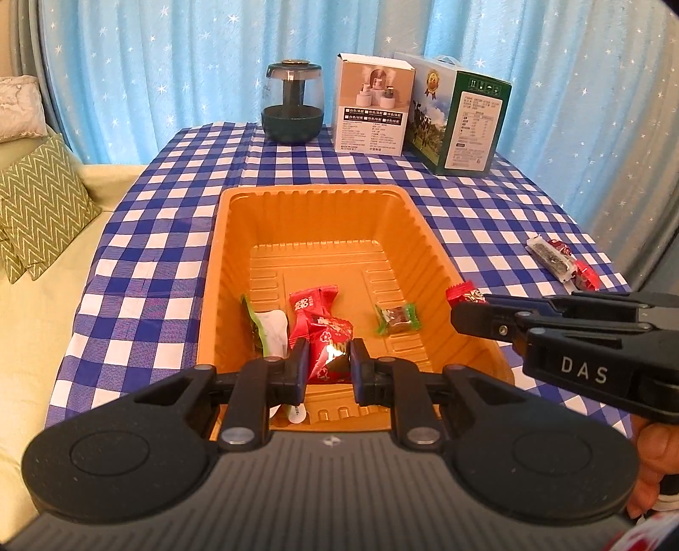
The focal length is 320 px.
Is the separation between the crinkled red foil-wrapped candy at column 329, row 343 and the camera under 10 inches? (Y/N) Y
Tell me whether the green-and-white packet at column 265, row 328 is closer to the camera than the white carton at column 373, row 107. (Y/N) Y
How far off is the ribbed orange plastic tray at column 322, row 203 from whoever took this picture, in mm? 357 millimetres
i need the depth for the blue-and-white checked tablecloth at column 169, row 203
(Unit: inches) 16.4 inches
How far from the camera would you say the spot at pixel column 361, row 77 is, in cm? 48.7 centimetres
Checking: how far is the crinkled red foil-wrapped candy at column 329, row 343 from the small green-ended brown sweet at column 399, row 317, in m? 0.153 metres
